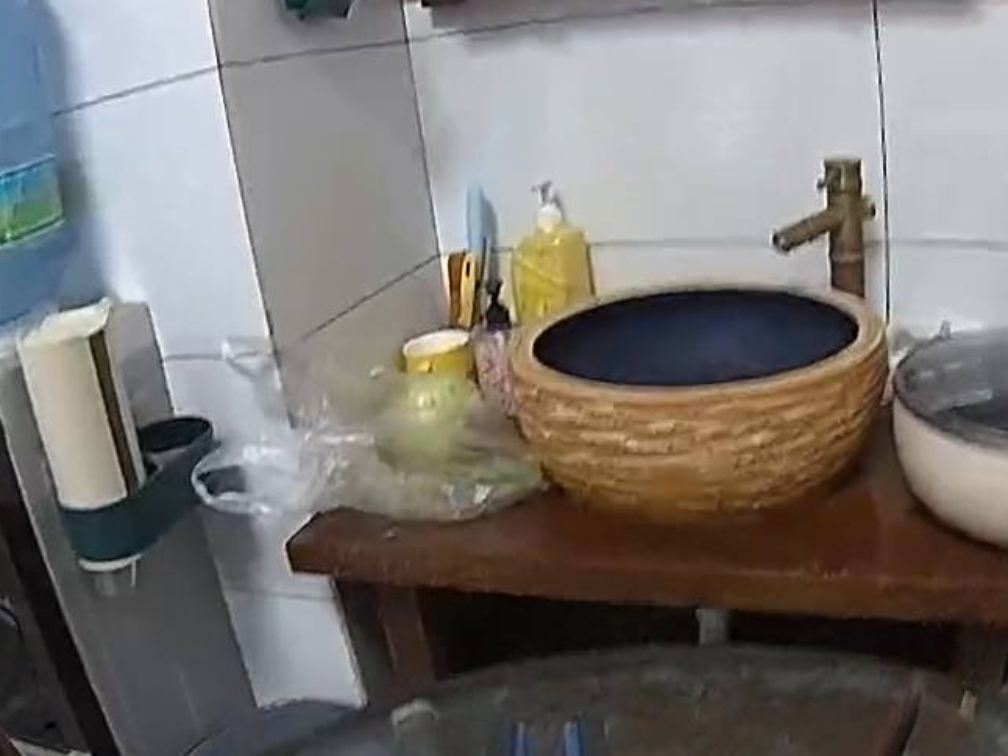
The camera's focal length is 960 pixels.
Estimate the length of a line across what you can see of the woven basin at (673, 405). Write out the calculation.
Real span ≈ 35.2 cm
Edge pixels: (521, 421), (885, 378)
Span in the image = √((885 - 521)² + (421 - 378)²) = 367 px
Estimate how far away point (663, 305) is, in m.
1.123
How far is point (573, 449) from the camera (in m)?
0.893
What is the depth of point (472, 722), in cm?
69.4
